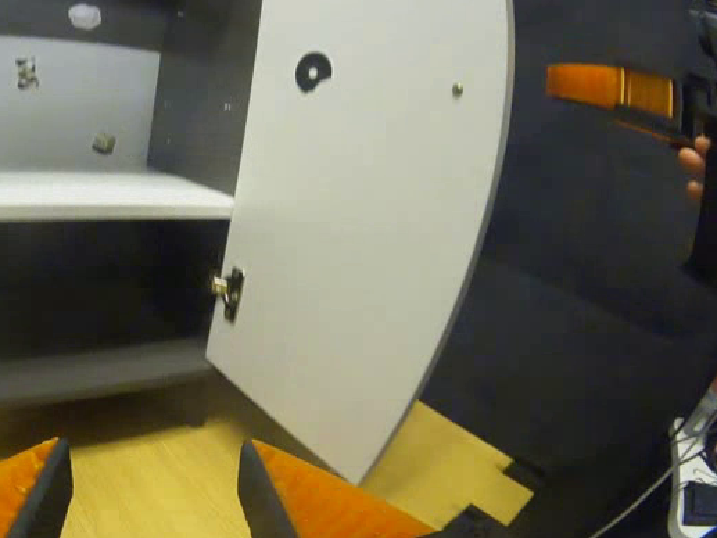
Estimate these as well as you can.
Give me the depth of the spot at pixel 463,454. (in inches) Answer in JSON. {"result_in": 23.4}
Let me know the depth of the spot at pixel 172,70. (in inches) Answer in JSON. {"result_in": 20.3}
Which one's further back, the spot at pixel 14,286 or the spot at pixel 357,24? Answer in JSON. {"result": "spot at pixel 14,286"}
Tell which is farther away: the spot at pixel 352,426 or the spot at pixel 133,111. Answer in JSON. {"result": "spot at pixel 133,111"}
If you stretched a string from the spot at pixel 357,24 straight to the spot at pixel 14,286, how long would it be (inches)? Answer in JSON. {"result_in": 20.6}
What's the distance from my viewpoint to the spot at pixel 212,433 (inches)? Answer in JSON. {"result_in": 18.9}
